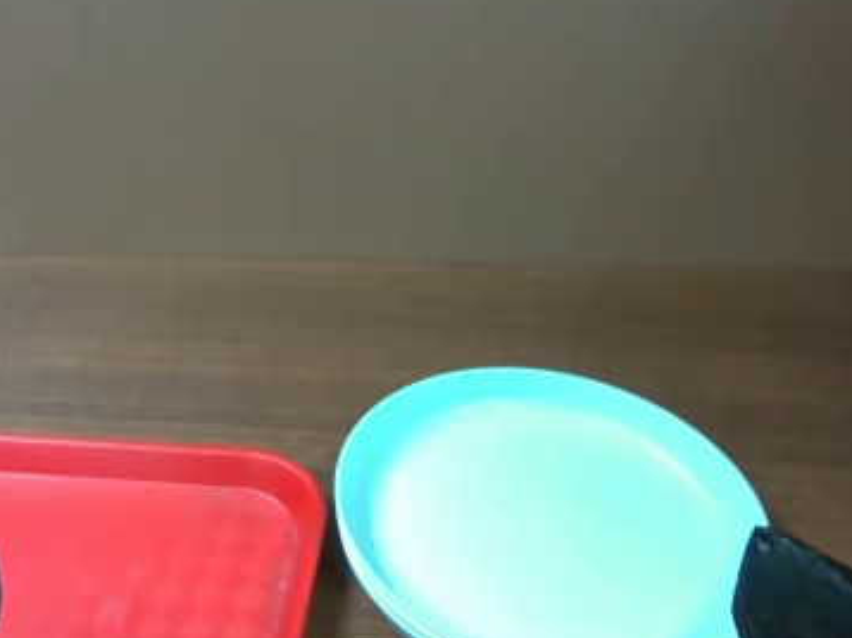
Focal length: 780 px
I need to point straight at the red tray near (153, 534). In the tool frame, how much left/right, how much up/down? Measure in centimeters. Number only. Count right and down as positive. (-10.0, 18.5)
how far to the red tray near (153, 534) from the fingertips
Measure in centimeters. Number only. 29.2
